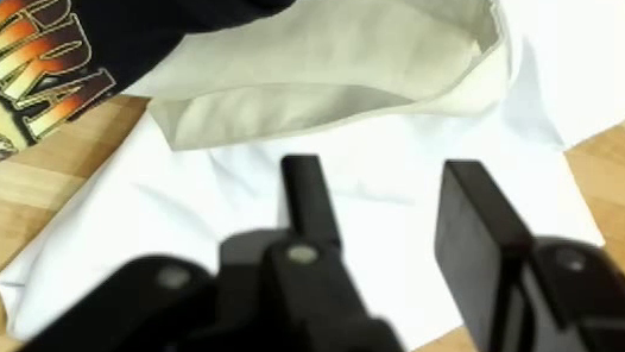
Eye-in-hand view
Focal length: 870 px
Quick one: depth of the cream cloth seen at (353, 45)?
about 43.9 cm
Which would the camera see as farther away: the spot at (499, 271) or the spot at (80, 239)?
the spot at (80, 239)
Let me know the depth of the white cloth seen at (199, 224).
about 50.4 cm
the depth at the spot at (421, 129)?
about 52.8 cm
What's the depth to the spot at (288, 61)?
about 44.0 cm
